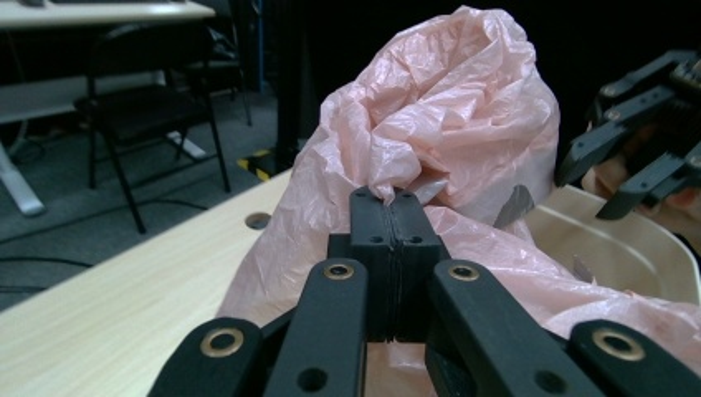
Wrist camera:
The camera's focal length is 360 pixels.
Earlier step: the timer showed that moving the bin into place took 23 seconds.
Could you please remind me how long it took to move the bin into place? Moving the bin into place took 23 seconds.
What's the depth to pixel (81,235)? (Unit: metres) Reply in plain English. Looks like 1.41 m.
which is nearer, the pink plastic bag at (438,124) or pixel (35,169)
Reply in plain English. Pretty sure it's the pink plastic bag at (438,124).
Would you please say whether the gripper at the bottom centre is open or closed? It is closed.
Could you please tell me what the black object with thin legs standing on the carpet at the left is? A folding chair
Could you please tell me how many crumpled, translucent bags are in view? There is one crumpled, translucent bag.
